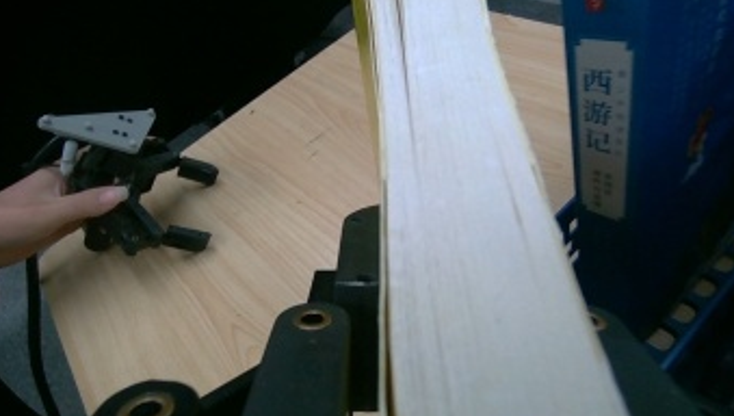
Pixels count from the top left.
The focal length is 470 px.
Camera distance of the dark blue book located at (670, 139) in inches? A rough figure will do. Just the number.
7
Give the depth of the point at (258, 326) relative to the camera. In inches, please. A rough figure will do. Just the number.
15
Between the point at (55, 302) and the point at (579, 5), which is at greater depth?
point at (55, 302)
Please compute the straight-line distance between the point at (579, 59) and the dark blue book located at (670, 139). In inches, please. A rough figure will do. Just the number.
2
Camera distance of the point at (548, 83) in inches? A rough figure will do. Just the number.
18
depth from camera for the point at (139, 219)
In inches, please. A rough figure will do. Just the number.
17
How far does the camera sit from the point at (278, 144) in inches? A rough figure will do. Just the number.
21
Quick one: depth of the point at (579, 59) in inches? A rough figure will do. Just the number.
6
